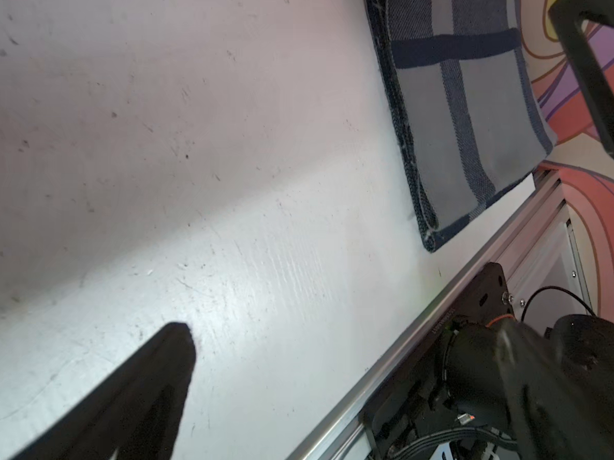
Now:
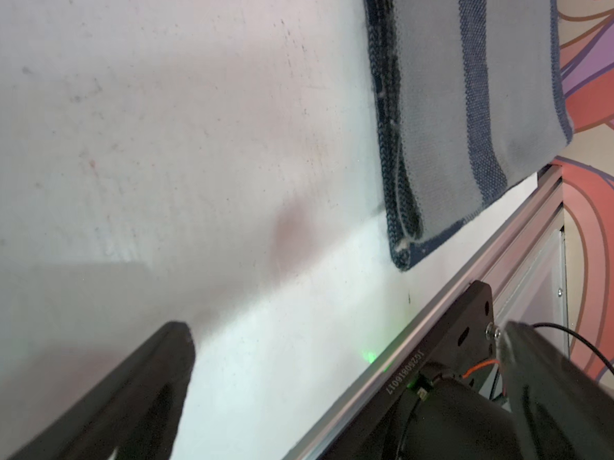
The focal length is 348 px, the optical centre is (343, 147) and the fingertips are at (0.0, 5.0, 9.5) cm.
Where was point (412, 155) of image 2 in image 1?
[426, 180]
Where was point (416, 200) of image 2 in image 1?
[432, 206]
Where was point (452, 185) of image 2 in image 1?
[453, 195]
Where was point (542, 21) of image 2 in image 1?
[511, 72]
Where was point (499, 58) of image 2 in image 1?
[478, 108]
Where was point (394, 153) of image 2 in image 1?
[416, 180]
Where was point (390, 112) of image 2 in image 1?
[410, 156]
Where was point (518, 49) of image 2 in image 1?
[493, 97]
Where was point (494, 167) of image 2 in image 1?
[484, 180]
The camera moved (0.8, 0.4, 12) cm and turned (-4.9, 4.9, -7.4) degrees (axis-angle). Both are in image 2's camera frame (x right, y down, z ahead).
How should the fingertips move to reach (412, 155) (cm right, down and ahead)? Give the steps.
Same point in image 1: (426, 180)
Lens distortion: small
With the camera's turn undone = (426, 180) rotated by (4.9, -4.9, 7.4) degrees = (392, 158)
Shift in x = 392 - 412 = -20 px
Pixels from centre = 392 - 343 = 49 px
Depth = (focal length * move right - pixels from centre * move ahead) / shift = (348 * 0.8 - 49 * 12) / (-20) = (278.4 - 588) / (-20) = -309.6 / (-20) = 15.5 cm
Right of the camera = (x - centre x) * depth / focal length = (412 - 343) * 15.5 / 348 = 3.1 cm
Down from the camera = (y - centre y) * depth / focal length = (155 - 147) * 15.5 / 348 = 0.4 cm
Offset = (right, down, depth) - fingertips = (3.1, 0.4, 15.5) - (0.0, 5.0, 9.5) = (3.1, -4.6, 6.0) cm
If I closed now, would that point be between the fingertips? no
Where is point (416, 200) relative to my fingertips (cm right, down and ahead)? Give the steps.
Same point in image 1: (432, 206)
Lens distortion: small
With the camera's turn undone = (432, 206) rotated by (4.9, -4.9, 7.4) degrees = (394, 184)
Shift in x = 394 - 416 = -22 px
Pixels from centre = 394 - 343 = 51 px
Depth = (focal length * move right - pixels from centre * move ahead) / shift = (348 * 0.8 - 51 * 12) / (-22) = (278.4 - 612) / (-22) = -333.6 / (-22) = 15.2 cm
Right of the camera = (x - centre x) * depth / focal length = (416 - 343) * 15.2 / 348 = 3.2 cm
Down from the camera = (y - centre y) * depth / focal length = (200 - 147) * 15.2 / 348 = 2.3 cm
Offset = (right, down, depth) - fingertips = (3.2, 2.3, 15.2) - (0.0, 5.0, 9.5) = (3.2, -2.7, 5.7) cm
If I closed now, would that point be between the fingertips? no
